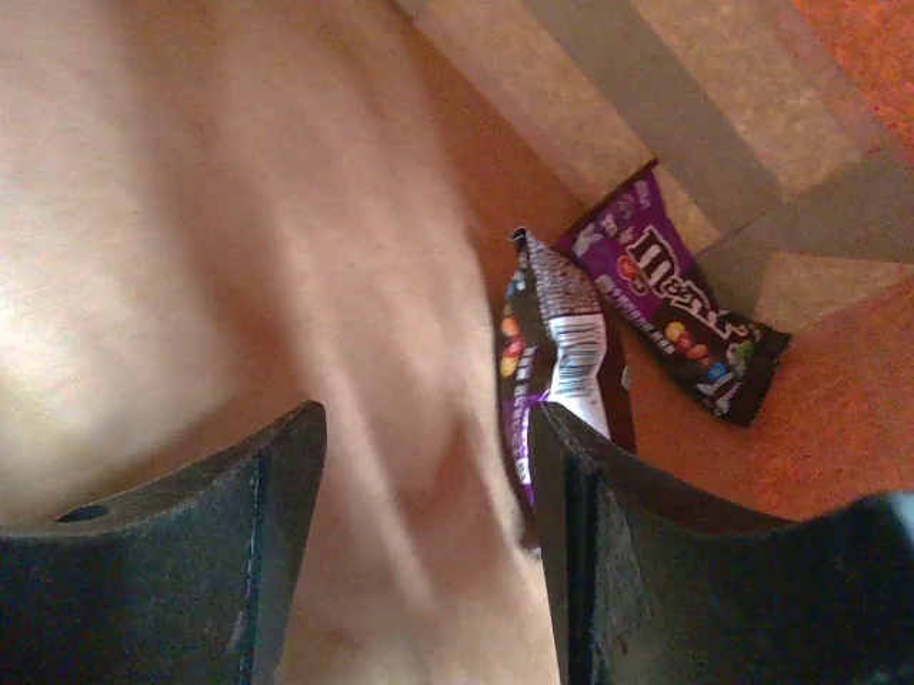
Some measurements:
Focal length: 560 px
If I wanted my jaws lined up with the dark packet at (564, 358), how far would I slide sideways? In cm, please. Roughly is fine. -> 4 to the right
To grab the purple packet at (671, 316), do I steer left or right? -> right
What is the depth value of the dark packet at (564, 358)? In cm, please. Roughly is fine. Number only. -> 19
